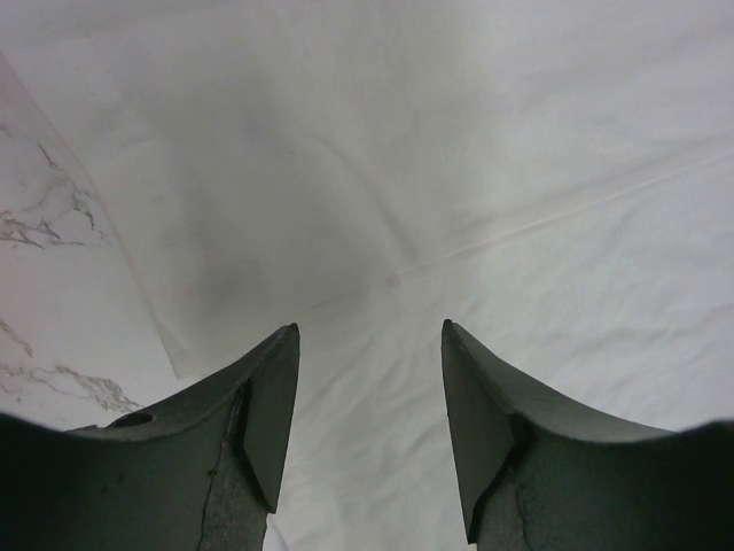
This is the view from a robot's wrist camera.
Identify whichever of the surface at <198, 114> and the surface at <643, 370> lies farther from the camera. The surface at <643, 370>
In this picture, how far from the camera is the surface at <45, 413>? Use centimetres. 16.7 cm
Where along the depth axis is the surface at <588, 349>, counting from the camera? Use centimetres. 20.7 cm
